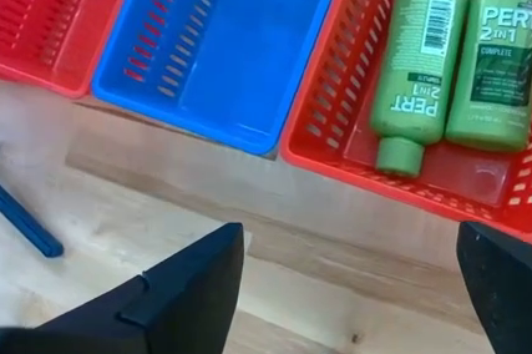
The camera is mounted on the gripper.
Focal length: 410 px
Prompt: So how far away from us is the blue-handled razor at (1, 202) in this picture?
Response: around 280 millimetres

Prompt: gripper to the blue-handled razor at (1, 202): go left or go right?
Response: left

